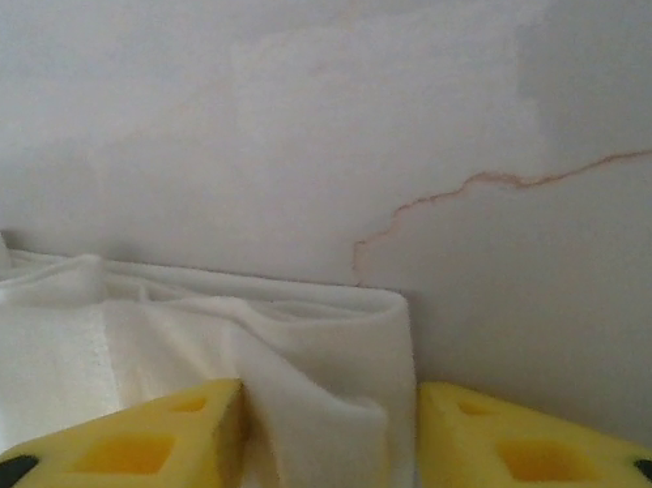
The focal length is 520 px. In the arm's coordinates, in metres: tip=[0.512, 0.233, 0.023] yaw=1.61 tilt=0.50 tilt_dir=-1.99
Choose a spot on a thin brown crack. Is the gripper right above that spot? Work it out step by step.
Thin brown crack: at (498, 182)
Where the gripper would land: (332, 403)
Gap right in the image ≈ 0.025 m
Gap up in the image ≈ 0.043 m
Image right, in the arm's axes = (cos(yaw), sin(yaw)) = (cos(1.61), sin(1.61)) = (-0.039, 0.999)
Image up, in the arm's axes = (-sin(yaw), cos(yaw)) = (-0.999, -0.039)
Move = gap right × image right + gap up × image up = 0.025 × (-0.039, 0.999) + 0.043 × (-0.999, -0.039) = (-0.044, 0.023) m
Goal = tip + move = (0.512, 0.233) + (-0.044, 0.023) = (0.468, 0.256) m
Length of the move = √((-0.044)² + 0.023²) = 0.050 m
Lined up (within 0.02 m)? 0.050 ≥ 0.02, so no
